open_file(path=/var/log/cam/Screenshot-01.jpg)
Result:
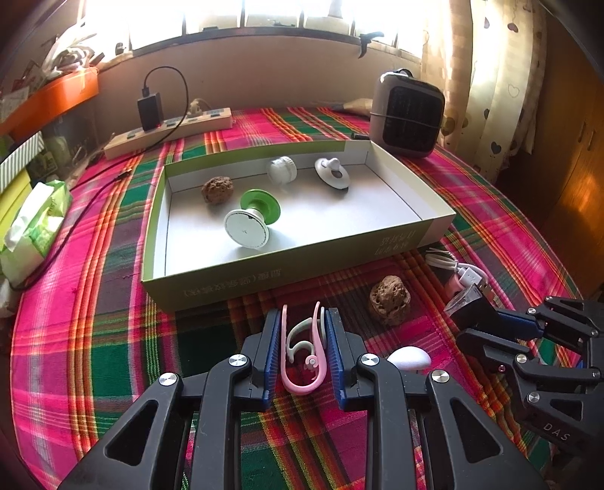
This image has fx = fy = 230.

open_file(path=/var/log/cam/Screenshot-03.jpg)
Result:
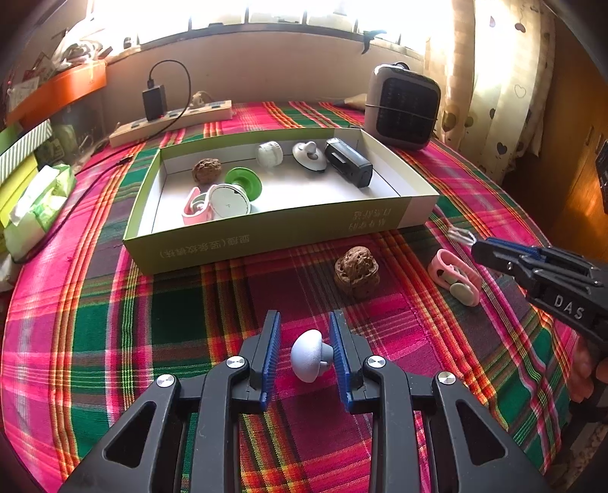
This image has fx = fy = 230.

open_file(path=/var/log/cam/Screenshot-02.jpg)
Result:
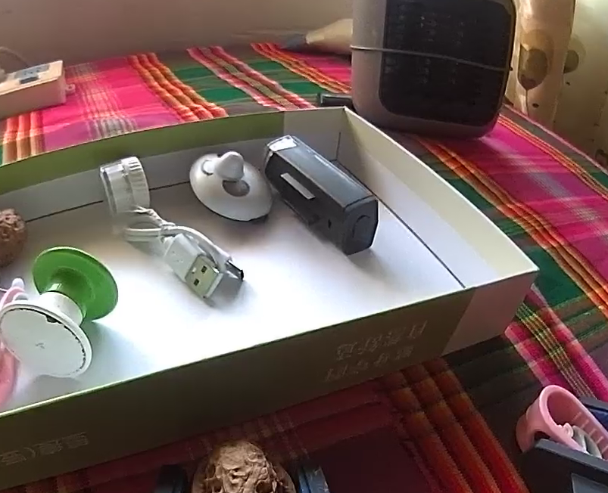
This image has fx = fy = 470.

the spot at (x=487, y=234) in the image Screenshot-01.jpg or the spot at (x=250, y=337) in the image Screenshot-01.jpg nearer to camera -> spot at (x=250, y=337) in the image Screenshot-01.jpg
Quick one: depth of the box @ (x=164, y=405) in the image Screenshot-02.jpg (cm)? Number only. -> 11.0
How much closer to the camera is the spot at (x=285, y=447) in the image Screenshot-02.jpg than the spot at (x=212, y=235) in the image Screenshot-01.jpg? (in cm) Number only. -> 4.9
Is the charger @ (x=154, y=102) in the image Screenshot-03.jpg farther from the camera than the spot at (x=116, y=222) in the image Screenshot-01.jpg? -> Yep.
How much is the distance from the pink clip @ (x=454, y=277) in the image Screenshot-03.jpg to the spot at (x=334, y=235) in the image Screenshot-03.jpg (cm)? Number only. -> 9.5
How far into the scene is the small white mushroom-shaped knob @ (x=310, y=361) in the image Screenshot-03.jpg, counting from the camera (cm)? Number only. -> 9.4
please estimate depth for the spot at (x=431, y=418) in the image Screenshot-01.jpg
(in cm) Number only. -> 5.2
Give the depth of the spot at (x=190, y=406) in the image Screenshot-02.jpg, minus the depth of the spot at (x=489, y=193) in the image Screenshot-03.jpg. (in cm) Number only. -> -16.5
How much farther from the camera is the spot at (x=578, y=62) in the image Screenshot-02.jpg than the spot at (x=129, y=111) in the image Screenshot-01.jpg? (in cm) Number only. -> 32.8
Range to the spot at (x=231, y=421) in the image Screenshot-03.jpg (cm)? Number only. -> 5.3
